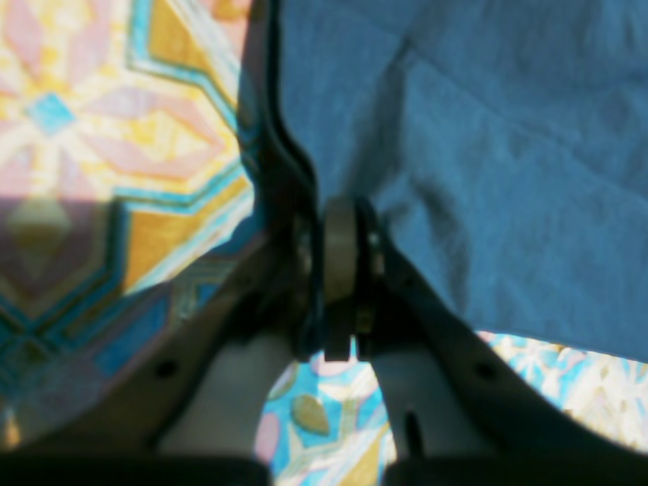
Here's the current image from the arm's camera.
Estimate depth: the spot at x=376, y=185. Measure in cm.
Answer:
11.8 cm
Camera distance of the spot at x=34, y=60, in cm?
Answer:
8.7 cm
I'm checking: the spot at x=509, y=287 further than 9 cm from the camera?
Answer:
yes
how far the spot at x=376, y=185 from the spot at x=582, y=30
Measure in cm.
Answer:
11.7 cm
